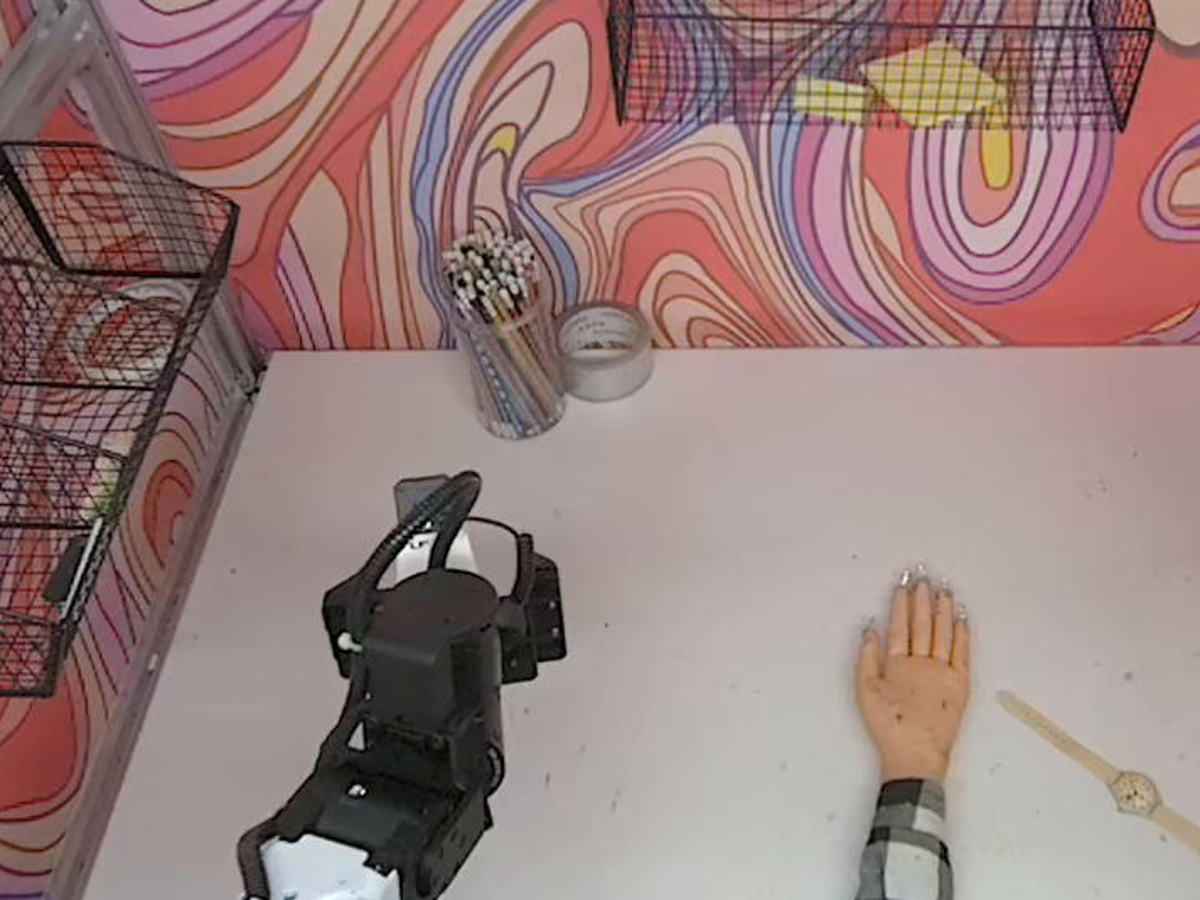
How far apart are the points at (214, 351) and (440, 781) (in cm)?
75.1
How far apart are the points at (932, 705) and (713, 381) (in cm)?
42.8
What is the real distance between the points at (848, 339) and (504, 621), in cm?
70.0
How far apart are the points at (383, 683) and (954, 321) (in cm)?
78.2
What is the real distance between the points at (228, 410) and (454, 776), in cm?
75.9
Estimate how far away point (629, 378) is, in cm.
118.7
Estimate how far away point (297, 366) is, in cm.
125.3
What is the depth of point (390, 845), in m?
0.579
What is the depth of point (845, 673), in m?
1.009
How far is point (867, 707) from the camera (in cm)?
95.5
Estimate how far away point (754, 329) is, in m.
1.259
